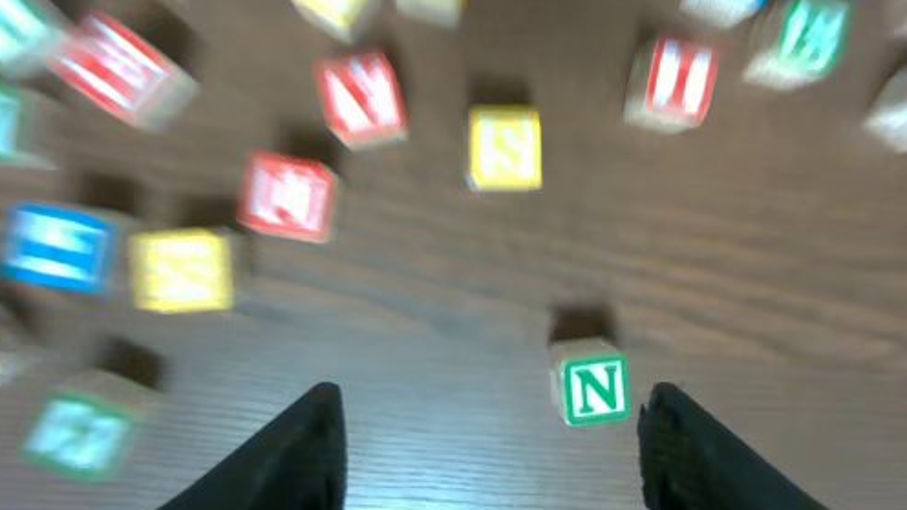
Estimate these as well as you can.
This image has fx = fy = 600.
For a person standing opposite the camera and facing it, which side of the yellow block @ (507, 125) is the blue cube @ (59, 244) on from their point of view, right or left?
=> right
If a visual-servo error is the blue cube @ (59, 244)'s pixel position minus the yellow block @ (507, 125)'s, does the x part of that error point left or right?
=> left
